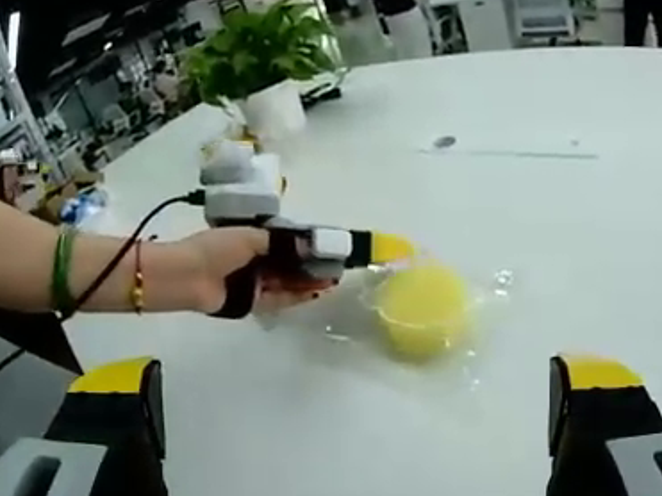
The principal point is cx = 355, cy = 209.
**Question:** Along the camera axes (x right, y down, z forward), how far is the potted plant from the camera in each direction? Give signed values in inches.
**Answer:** (-8.6, -10.6, 28.1)

